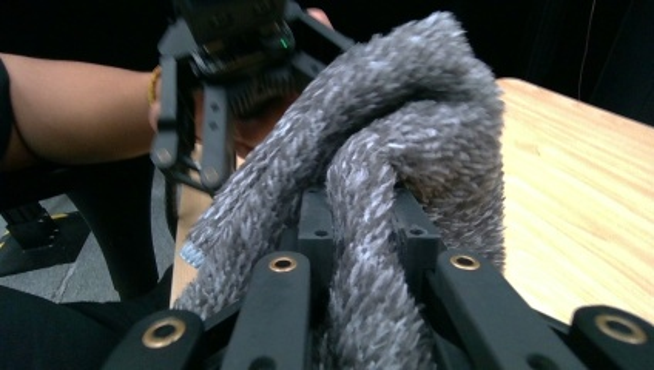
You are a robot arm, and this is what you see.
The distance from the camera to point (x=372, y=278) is 6.8 centimeters.
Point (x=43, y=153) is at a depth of 32.0 centimeters.
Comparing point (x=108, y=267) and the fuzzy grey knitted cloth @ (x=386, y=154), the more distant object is point (x=108, y=267).
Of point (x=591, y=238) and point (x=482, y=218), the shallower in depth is point (x=482, y=218).
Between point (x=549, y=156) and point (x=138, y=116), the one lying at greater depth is point (x=549, y=156).
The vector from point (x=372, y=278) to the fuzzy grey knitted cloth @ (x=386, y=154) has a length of 3.2 centimeters.
